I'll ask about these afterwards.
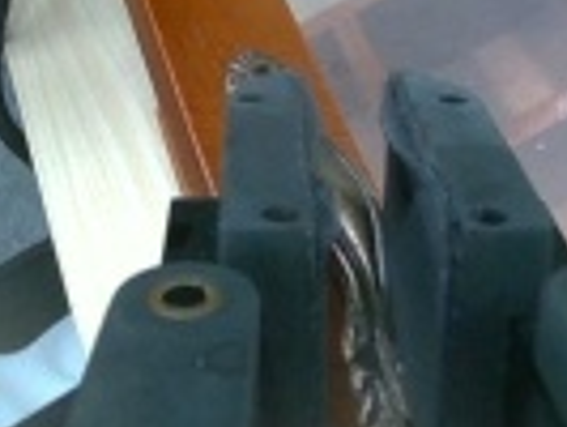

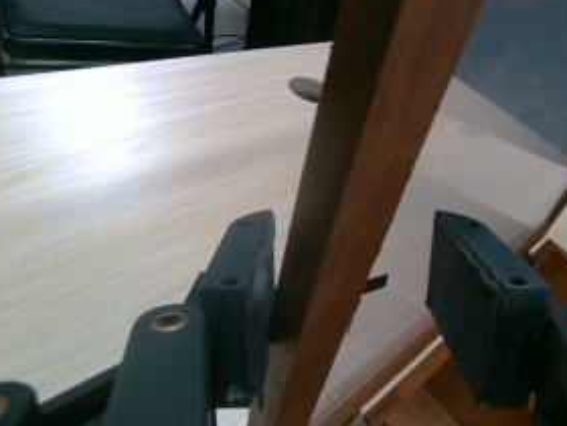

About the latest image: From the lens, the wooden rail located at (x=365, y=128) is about 2.2 in away.
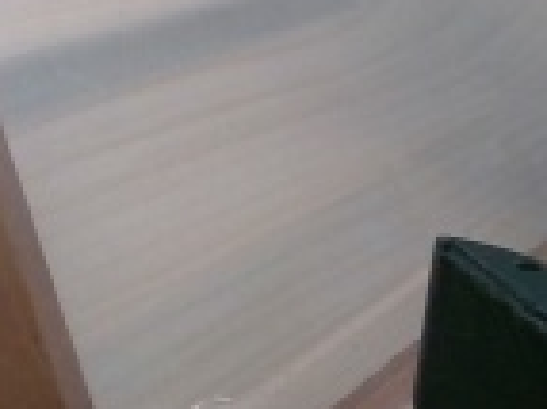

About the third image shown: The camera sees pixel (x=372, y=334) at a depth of 8.8 in.
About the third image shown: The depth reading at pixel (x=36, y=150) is 7.9 in.
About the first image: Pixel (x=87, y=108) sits 14.8 in from the camera.
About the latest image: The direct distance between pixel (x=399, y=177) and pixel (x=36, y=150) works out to 4.6 in.
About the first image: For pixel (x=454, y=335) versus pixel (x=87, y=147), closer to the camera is pixel (x=454, y=335).
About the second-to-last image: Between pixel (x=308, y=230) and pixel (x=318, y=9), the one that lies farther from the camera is pixel (x=318, y=9).
